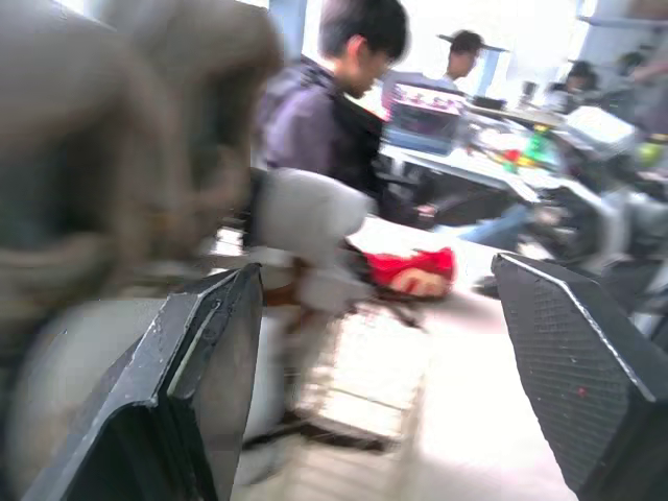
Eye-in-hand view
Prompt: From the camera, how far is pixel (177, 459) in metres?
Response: 0.060

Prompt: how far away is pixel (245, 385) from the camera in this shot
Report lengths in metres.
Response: 0.084

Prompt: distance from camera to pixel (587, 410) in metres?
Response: 0.066

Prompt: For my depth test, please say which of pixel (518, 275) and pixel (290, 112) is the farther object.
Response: pixel (290, 112)

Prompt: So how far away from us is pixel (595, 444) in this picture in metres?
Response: 0.063

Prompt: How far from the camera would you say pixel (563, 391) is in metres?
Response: 0.072

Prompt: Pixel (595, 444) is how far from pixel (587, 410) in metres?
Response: 0.005

